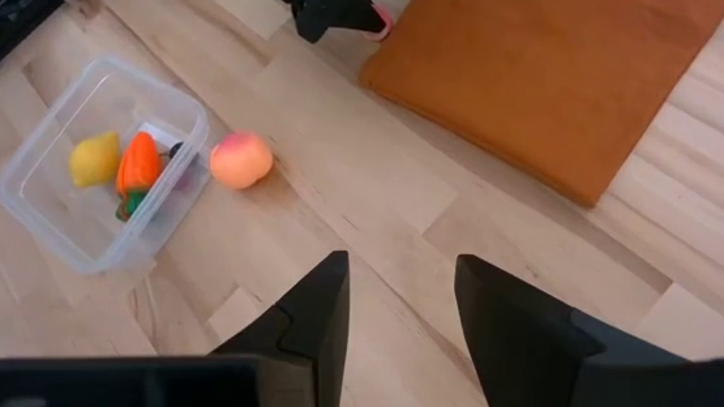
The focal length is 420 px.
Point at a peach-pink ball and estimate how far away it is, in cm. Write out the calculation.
Location: (241, 154)
Edge pixels: (220, 181), (261, 140)
Apparent span = sqrt((261 - 220)^2 + (181 - 140)^2) = 58 px
Actual span ≈ 5.0 cm
Distance = focal length * actual span / apparent span = 420 * 5.0 / 58 = 36.2 cm
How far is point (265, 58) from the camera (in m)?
0.449
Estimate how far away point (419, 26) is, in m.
0.400
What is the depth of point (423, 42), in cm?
39.5
